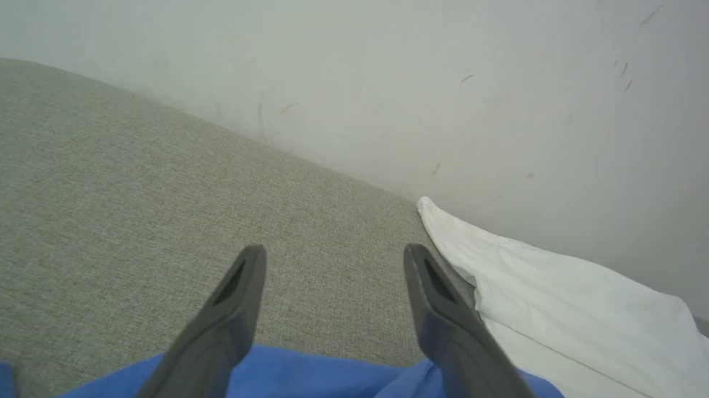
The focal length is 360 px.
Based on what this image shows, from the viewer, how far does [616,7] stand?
1.257ft

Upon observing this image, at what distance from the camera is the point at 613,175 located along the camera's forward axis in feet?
1.629

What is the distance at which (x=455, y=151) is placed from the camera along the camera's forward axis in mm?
505

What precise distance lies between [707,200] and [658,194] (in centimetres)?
7.2

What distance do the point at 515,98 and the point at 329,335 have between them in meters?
0.386

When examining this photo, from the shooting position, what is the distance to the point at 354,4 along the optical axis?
1.355 feet

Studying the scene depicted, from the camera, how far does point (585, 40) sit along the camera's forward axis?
1.329 feet

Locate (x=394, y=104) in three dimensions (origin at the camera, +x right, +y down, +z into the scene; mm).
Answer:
(51, -124, 476)

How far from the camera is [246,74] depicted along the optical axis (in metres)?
0.477

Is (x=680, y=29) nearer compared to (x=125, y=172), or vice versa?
(x=125, y=172)

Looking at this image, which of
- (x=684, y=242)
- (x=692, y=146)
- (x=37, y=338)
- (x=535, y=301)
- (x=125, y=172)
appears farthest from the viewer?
(x=684, y=242)

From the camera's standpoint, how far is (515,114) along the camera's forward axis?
465mm

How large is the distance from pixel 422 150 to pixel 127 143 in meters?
0.360

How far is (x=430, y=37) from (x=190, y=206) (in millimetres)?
333

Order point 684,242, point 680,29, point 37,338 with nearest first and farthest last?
1. point 37,338
2. point 680,29
3. point 684,242

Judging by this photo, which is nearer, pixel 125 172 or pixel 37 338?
pixel 37 338

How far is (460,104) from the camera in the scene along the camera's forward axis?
466 mm

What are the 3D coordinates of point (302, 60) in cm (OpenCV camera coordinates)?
(-6.9, -17.8, 45.8)

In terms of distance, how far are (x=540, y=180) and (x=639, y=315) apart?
224 mm

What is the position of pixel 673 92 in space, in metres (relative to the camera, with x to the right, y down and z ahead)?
(0.383, -0.129, 0.425)

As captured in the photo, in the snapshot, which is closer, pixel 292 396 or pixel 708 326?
pixel 292 396

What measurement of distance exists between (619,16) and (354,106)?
31.5 centimetres

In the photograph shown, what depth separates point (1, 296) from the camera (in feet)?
0.530
